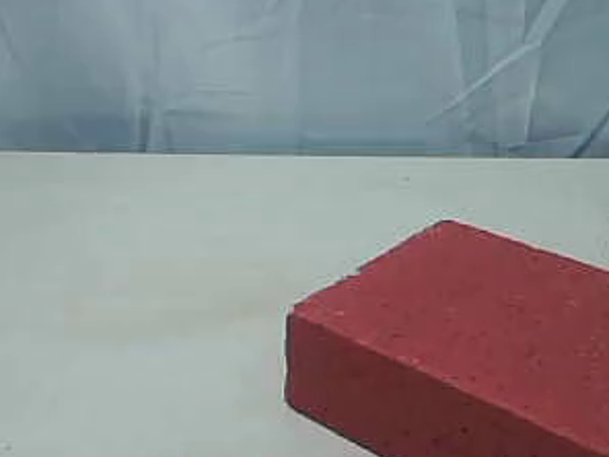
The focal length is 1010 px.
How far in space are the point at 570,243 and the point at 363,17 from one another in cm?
20.3

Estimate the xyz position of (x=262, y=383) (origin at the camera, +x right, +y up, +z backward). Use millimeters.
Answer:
(-19, -72, -464)

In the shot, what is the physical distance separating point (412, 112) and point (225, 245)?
0.194 meters

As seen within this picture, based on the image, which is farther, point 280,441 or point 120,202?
point 120,202

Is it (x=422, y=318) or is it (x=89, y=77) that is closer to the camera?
(x=422, y=318)

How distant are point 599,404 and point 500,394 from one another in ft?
0.112

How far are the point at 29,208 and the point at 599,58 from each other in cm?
38.0

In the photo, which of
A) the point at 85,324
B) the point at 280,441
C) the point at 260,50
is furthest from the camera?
the point at 260,50

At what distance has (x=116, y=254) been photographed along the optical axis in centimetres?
56.9

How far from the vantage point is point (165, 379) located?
46.4 centimetres

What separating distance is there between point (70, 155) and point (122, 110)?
4.9 centimetres

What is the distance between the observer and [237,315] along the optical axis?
0.516 meters

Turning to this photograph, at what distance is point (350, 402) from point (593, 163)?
0.346 meters

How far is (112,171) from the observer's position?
2.212 feet

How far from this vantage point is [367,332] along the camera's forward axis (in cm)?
41.6

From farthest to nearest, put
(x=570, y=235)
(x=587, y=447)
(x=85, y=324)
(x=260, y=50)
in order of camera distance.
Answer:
(x=260, y=50) > (x=570, y=235) > (x=85, y=324) > (x=587, y=447)

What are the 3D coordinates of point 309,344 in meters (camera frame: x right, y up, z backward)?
(0.002, -0.049, -0.425)

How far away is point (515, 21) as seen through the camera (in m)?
0.681

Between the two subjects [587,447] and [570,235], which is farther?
[570,235]

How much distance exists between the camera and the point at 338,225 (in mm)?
611

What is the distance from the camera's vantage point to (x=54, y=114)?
71.1cm

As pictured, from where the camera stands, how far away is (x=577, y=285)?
0.455m

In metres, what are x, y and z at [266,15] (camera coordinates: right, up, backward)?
(-0.026, 0.141, -0.679)
